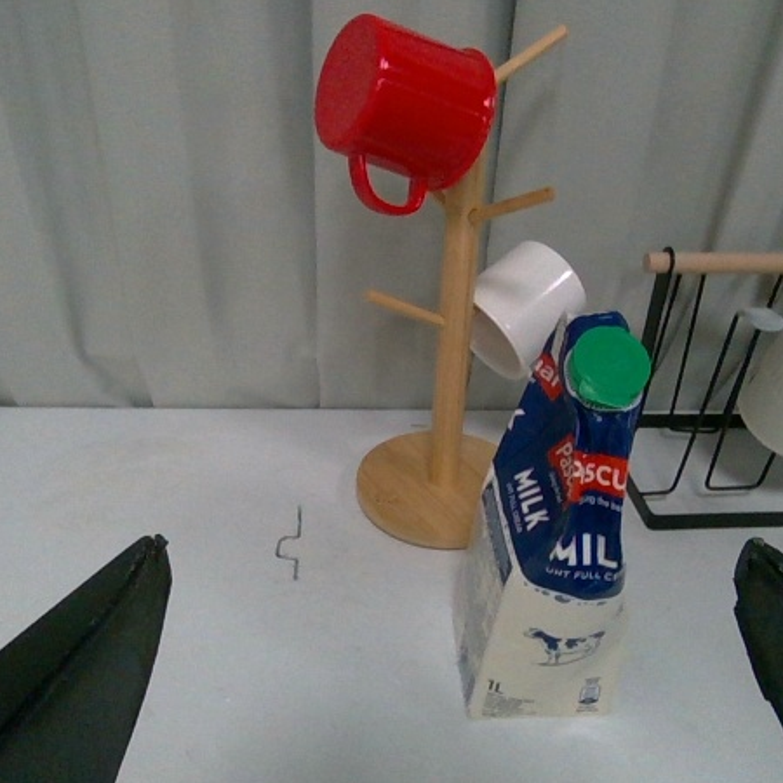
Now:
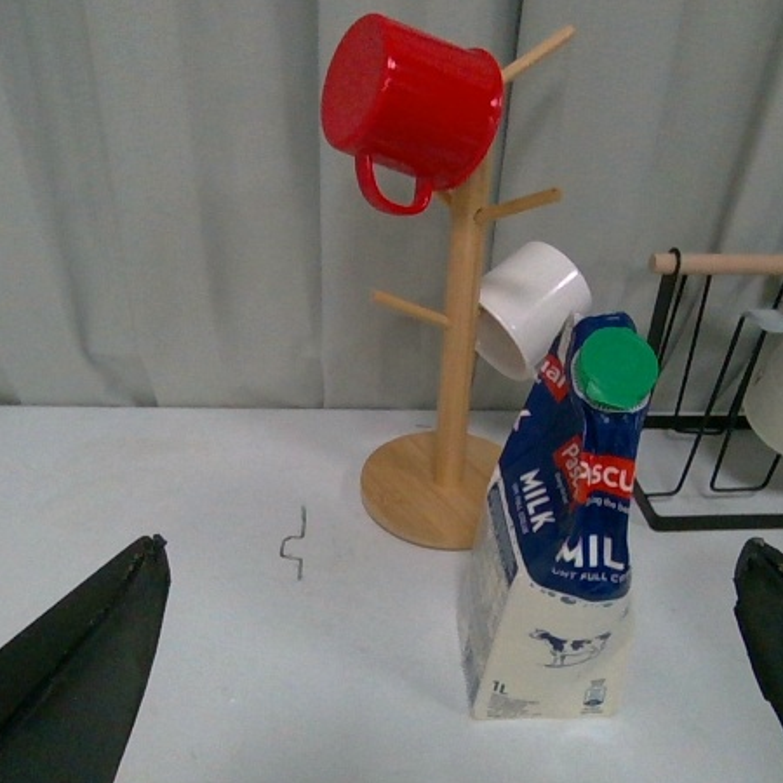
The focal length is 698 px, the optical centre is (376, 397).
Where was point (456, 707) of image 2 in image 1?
[452, 706]
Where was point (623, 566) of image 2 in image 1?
[617, 564]
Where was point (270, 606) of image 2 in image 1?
[266, 606]
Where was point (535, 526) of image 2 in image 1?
[528, 525]
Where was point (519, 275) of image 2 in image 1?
[513, 274]
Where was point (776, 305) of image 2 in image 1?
[770, 303]
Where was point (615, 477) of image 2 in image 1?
[607, 476]
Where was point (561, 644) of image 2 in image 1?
[555, 643]
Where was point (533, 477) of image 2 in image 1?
[527, 476]
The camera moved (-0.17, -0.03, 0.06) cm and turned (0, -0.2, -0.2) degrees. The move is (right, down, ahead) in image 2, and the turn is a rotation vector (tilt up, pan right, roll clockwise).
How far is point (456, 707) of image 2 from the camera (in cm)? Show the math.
In image 1: (452, 706)
Lens distortion: small
With the camera's turn undone = (452, 706) rotated by (0, 0.2, 0.2) degrees = (453, 706)
Parallax in x = 453 - 456 = -3 px, too small to triangulate
Depth ~ 36.4 cm
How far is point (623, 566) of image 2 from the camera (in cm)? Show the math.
In image 1: (617, 564)
Lens distortion: small
With the camera's turn undone = (617, 564) rotated by (0, 0.2, 0.2) degrees = (619, 565)
Parallax in x = 619 - 623 = -4 px, too small to triangulate
Depth ~ 27.7 cm
